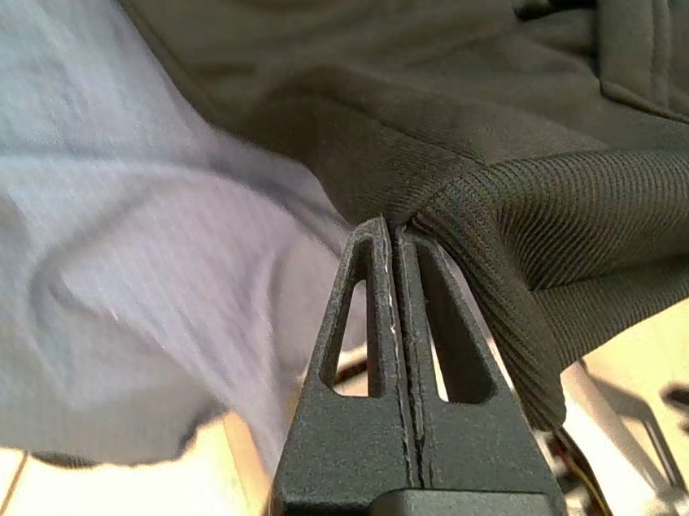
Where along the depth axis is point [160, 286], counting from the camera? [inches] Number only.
10.7
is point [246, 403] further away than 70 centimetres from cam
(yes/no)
no
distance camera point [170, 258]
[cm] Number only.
27.4
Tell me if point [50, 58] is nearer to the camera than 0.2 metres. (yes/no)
no
